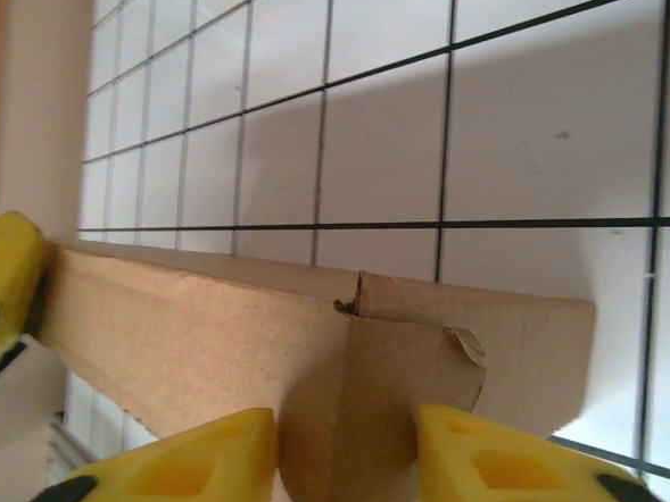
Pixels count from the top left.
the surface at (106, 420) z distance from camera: 22.1 in
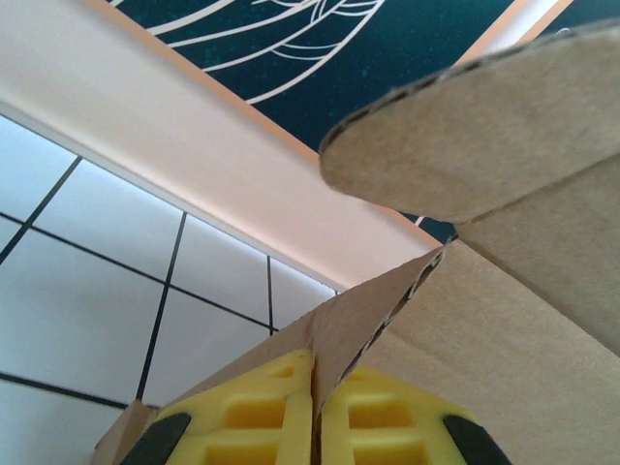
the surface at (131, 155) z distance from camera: 14.6 in
